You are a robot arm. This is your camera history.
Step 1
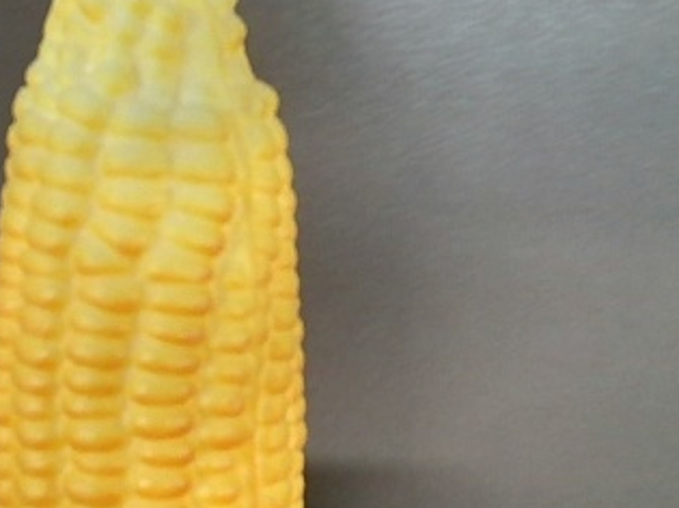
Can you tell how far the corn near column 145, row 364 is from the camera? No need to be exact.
Around 0.10 meters.

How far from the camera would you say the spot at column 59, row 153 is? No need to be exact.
I'd say 0.10 meters.

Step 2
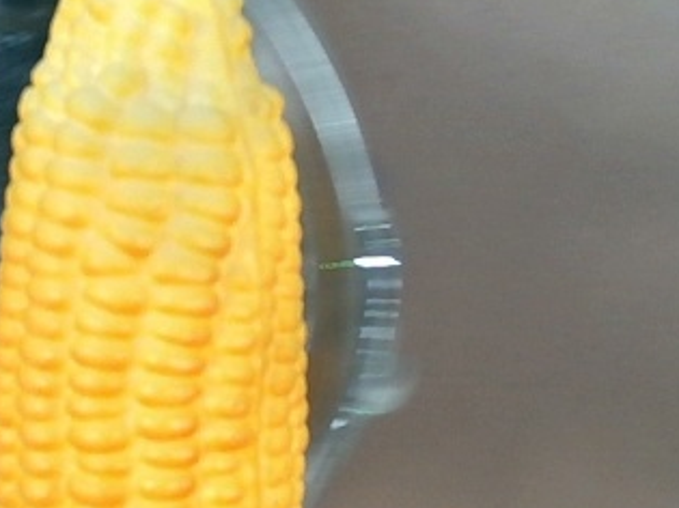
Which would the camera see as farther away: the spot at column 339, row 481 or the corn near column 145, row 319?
Farther: the spot at column 339, row 481

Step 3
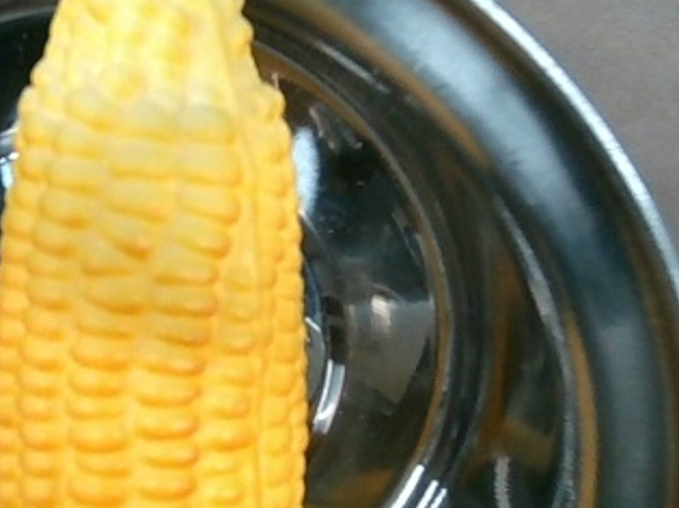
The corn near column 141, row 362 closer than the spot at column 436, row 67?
Yes.

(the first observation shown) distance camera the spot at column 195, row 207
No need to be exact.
Approximately 0.10 meters.

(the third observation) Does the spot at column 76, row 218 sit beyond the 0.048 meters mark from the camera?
Yes.

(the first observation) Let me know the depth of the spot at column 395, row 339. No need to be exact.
Approximately 0.14 meters.

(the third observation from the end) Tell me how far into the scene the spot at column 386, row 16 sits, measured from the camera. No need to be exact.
About 0.13 meters from the camera.

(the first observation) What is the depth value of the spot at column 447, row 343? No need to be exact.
0.15 meters from the camera.

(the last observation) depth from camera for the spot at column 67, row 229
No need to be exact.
Looks like 0.09 meters.

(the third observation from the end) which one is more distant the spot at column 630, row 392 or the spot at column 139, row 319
The spot at column 630, row 392 sits farther back.

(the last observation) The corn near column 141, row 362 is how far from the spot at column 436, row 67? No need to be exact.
Straight line: 0.07 meters.

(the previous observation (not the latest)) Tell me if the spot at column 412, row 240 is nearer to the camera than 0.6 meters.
Yes.

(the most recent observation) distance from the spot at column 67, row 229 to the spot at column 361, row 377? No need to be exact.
Somewhere around 0.15 meters.

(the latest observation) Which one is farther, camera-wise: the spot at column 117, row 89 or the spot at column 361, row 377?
The spot at column 361, row 377 is the farther one.

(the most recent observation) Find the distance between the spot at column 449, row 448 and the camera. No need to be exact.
It's roughly 0.22 meters from the lens.

